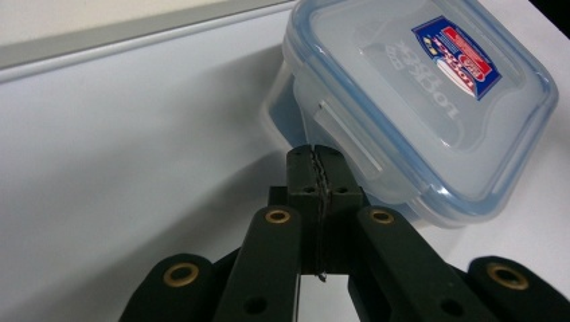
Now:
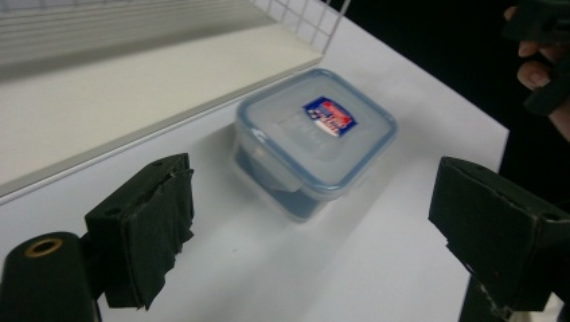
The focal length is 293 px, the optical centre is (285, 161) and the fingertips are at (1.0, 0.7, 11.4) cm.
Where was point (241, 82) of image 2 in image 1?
out of view
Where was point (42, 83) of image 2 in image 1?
out of view
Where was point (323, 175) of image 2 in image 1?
[455, 179]
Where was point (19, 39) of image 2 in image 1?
out of view
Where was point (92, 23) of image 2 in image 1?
out of view
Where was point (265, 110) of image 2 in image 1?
[345, 22]
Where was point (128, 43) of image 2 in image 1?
out of view
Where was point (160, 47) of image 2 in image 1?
out of view
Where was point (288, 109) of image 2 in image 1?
[386, 28]
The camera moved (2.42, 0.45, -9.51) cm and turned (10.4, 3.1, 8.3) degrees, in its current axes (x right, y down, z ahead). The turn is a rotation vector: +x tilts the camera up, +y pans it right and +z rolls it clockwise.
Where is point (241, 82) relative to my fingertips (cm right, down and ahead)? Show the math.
Same point in image 1: out of view, so can't triangulate
Depth by eye: about 27.6 cm
Right of the camera = (x - centre x) * depth / focal length = (241 - 285) * 27.6 / 293 = -4.1 cm
Down from the camera = (y - centre y) * depth / focal length = (82 - 161) * 27.6 / 293 = -7.4 cm
From the fingertips = (right, down, depth) - fingertips = (-4.1, -7.4, 27.6) - (1.0, 0.7, 11.4) = (-5.1, -8.1, 16.2) cm
If I closed now, would that point be between the fingertips? no
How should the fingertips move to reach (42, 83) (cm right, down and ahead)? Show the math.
Same point in image 1: out of view, so can't triangulate
Depth by eye: about 20.0 cm
Right of the camera: about -16.8 cm
Down from the camera: about -5.4 cm
From the fingertips = (right, down, depth) - fingertips = (-16.8, -5.4, 20.0) - (1.0, 0.7, 11.4) = (-17.8, -6.1, 8.6) cm
If I closed now, would that point be between the fingertips? no
